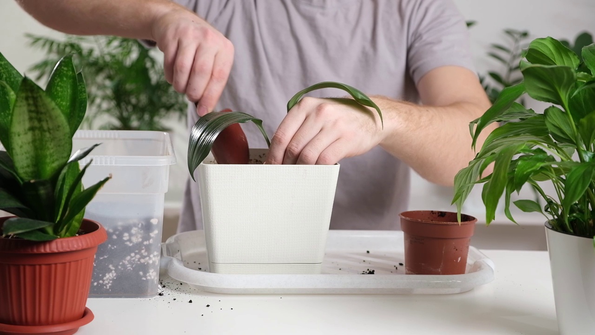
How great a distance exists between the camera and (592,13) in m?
2.37

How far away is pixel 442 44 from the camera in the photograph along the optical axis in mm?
1268

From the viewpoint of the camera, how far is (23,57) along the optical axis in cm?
271

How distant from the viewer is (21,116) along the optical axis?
0.45m

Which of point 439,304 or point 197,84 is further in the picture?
point 197,84

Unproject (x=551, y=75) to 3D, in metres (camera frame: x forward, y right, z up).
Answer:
(0.42, 0.21, 0.08)

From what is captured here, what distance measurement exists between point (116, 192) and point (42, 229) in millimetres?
141

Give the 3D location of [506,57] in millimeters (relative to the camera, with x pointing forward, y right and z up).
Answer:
(2459, 1023, 535)

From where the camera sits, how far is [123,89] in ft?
7.69

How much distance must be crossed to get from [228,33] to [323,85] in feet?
2.22

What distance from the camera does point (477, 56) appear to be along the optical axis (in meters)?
2.47

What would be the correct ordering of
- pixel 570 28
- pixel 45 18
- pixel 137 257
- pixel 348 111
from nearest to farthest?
1. pixel 137 257
2. pixel 348 111
3. pixel 45 18
4. pixel 570 28

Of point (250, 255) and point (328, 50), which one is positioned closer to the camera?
point (250, 255)

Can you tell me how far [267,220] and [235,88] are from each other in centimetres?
70

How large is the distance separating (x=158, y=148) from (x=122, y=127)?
168 cm

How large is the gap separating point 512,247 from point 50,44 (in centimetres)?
219

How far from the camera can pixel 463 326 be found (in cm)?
57

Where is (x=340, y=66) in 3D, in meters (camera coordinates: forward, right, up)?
(1.31, 0.11, 0.26)

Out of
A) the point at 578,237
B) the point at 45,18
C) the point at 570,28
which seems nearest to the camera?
the point at 578,237

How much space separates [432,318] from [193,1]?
1048 mm

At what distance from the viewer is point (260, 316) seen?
0.59 meters

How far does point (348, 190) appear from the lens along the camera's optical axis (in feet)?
4.18

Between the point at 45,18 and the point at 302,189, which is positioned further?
the point at 45,18
